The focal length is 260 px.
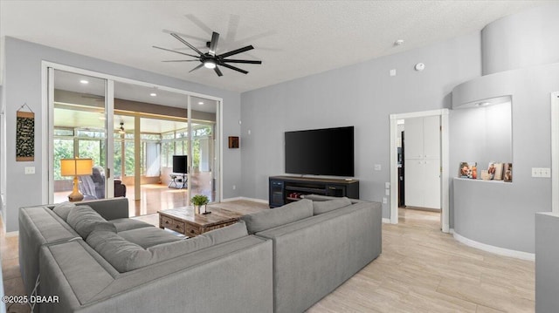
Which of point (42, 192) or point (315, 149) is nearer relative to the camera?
point (42, 192)

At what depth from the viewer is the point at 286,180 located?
5906 mm

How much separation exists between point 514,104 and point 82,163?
19.1 ft

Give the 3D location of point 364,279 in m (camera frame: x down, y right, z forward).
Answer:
(1.23, 0.85, 2.62)

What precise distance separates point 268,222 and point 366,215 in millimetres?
1302

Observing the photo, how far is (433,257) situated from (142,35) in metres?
5.10

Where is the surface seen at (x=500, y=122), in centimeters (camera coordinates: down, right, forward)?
(-49, 316, 374)

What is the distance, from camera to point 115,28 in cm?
379

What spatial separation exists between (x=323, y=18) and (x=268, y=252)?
3192mm

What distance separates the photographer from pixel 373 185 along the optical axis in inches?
199

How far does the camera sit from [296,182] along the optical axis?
5.76m

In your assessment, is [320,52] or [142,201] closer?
[320,52]

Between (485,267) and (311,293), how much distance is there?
221cm

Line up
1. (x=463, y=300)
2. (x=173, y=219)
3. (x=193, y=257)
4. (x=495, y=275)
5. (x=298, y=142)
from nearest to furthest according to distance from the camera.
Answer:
(x=193, y=257) < (x=463, y=300) < (x=495, y=275) < (x=173, y=219) < (x=298, y=142)

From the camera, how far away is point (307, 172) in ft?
19.7

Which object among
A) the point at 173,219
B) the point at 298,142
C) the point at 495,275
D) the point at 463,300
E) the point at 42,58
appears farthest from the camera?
the point at 298,142

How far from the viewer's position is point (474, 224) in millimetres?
3592

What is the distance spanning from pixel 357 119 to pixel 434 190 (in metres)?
2.41

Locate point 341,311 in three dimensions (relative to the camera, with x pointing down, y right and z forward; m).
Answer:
(1.23, 0.49, 2.08)

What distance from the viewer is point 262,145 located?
23.2ft

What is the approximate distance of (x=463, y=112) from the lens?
407cm

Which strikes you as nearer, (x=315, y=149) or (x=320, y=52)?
(x=320, y=52)

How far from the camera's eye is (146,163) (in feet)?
38.3
